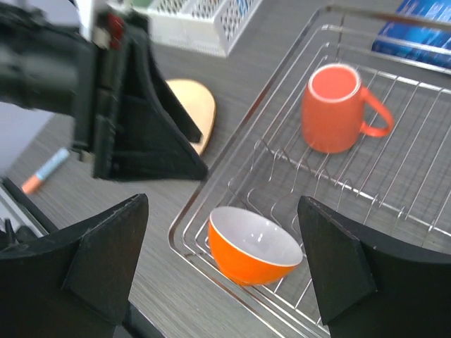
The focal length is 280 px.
(1) Would you be wrong to say the dish rack at x=389, y=183 is in neither the centre nor the right of the picture?
Options: yes | no
Solution: yes
(2) To find the orange handled mug at x=335, y=96 in a copy of this photo flipped top-to-bottom, should you look on the right or left?
Options: left | right
Solution: right
